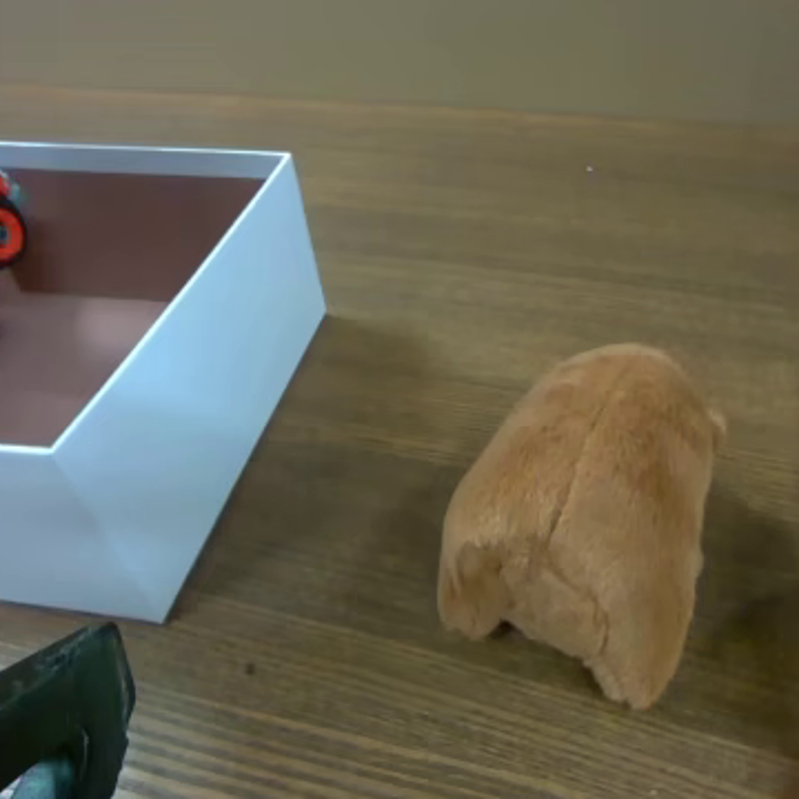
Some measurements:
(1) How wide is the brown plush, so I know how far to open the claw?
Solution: 7.1 centimetres wide.
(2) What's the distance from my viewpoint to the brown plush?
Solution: It's about 19.6 centimetres away.
